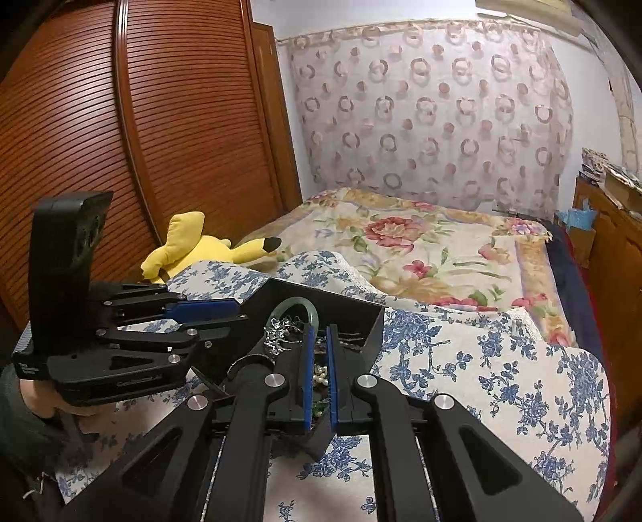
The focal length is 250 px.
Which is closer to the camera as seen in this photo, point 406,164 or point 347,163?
point 406,164

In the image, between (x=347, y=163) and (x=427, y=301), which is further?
(x=347, y=163)

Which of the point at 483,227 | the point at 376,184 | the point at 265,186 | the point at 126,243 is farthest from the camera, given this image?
the point at 376,184

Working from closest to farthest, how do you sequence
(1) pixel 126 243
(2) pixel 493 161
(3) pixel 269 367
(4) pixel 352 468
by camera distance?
(4) pixel 352 468 → (3) pixel 269 367 → (1) pixel 126 243 → (2) pixel 493 161

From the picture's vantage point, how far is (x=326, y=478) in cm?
13.7

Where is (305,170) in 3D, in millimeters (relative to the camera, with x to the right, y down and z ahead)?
(-132, -965, 2251)

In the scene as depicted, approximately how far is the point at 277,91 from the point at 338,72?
1.759 ft

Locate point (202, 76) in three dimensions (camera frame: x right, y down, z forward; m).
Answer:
(-0.506, -0.839, 0.728)

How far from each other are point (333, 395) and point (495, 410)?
180mm

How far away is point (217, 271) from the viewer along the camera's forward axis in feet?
1.344

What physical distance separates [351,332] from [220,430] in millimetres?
179

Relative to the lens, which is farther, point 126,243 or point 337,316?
point 126,243

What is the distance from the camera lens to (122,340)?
10.3 centimetres

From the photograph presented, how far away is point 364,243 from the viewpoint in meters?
0.975

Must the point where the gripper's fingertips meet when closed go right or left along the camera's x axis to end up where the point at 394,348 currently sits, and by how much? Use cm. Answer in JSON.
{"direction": "right", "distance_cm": 7.4}

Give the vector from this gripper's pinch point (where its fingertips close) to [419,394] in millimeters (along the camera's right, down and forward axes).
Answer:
(85, 70, 54)

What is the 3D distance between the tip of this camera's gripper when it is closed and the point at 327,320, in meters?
0.113

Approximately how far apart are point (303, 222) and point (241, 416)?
1.115m

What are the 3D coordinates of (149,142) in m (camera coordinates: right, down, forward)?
(-0.618, -0.468, 0.654)

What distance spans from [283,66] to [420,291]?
7.344 ft

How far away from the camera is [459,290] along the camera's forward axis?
2.159ft

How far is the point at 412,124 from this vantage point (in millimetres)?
1559

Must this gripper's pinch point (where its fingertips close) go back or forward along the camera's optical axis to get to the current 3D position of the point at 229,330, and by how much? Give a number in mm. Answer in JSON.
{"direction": "forward", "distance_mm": 29}

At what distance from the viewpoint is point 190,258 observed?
0.647m

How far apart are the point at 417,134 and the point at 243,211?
141.7cm

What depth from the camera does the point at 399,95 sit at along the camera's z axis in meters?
1.469

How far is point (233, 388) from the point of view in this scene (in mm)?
211
